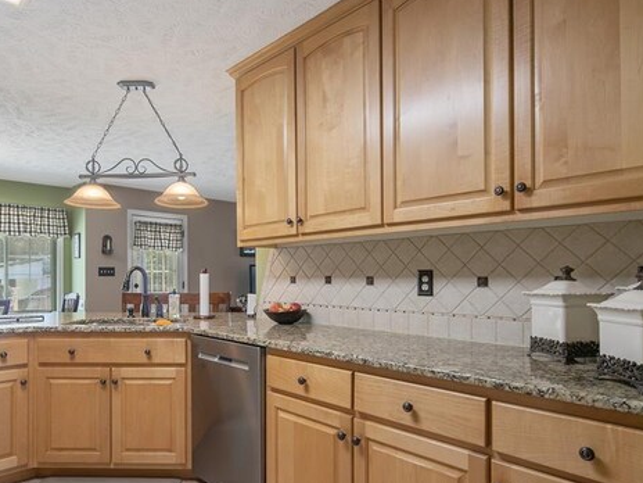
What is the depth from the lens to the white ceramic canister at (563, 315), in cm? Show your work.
Edge pixels: (568, 265), (568, 364)
True size across the view ≈ 30.5 cm
Size in pixels = 364 − 265 = 99 px
Focal length ≈ 430 px
Distance from the camera = focal length × true size / size in pixels = 430 × 30.5 / 99 = 132.5 cm
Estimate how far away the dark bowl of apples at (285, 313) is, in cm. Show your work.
Edge pixels: (264, 312), (306, 313)
True size across the view ≈ 23.7 cm
Size in pixels = √((306 − 264)² + (313 − 312)²) = 42 px
Distance from the camera = focal length × true size / size in pixels = 430 × 23.7 / 42 = 242.6 cm
